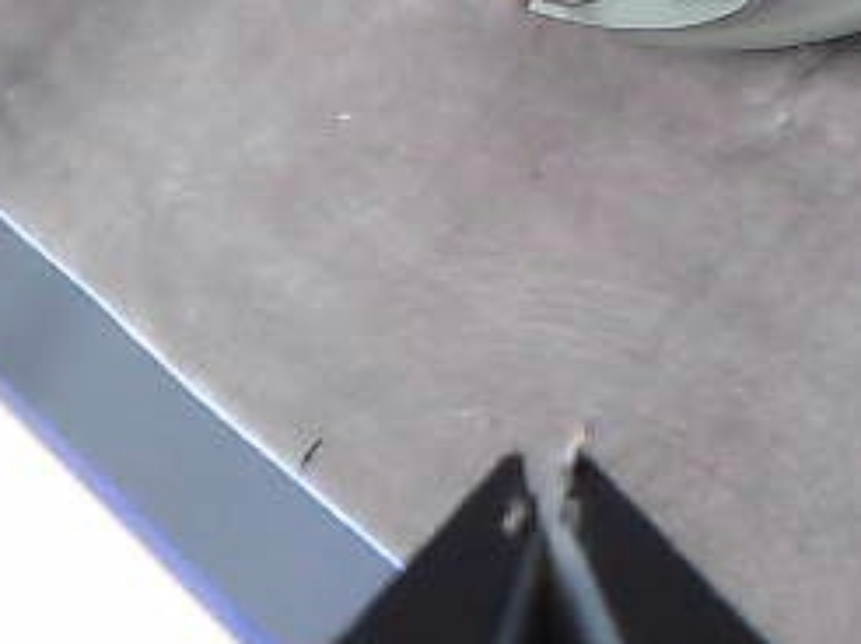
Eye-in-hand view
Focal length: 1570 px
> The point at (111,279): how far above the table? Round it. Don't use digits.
zero centimetres
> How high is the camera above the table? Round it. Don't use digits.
thirty-six centimetres
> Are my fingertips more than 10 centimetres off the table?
yes
